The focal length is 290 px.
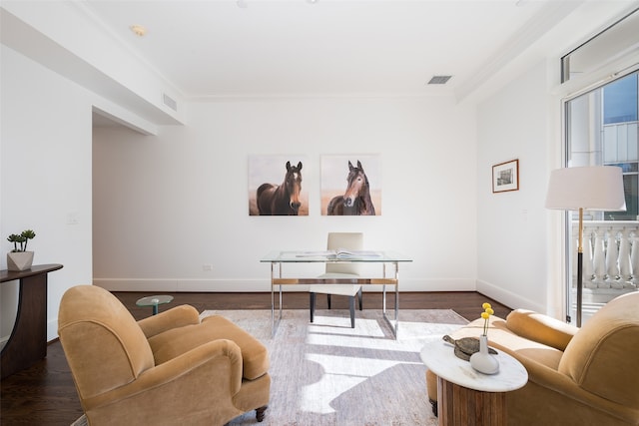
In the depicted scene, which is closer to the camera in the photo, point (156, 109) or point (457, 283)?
point (156, 109)

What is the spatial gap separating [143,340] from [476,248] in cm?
462

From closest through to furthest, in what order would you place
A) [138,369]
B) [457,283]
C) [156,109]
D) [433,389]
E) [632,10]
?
[138,369], [433,389], [632,10], [156,109], [457,283]

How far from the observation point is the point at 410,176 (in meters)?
4.63

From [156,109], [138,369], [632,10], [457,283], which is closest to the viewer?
[138,369]

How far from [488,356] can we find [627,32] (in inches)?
125

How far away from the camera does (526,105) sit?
3.50 m

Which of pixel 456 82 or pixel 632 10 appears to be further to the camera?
pixel 456 82

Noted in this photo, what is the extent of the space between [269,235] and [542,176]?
3.69 m

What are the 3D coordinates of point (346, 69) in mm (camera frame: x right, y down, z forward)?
(356, -1866, 3754)

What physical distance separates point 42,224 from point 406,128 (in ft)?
15.5

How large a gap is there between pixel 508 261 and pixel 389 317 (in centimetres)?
183

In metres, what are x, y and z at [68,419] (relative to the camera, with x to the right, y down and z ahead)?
(-1.60, 1.32, 1.84)

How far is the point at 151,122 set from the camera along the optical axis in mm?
4457

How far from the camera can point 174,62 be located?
3.55 m

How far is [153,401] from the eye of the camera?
4.58 ft

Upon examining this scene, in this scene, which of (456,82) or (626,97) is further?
(456,82)

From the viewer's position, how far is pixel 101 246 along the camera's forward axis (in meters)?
4.69

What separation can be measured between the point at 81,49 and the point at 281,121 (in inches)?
99.8

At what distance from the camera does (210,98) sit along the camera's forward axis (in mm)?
4586

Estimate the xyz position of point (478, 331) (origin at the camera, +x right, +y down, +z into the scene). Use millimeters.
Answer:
(1079, 805, 1960)

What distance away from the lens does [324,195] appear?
15.1 ft

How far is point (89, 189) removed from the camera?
11.0 feet
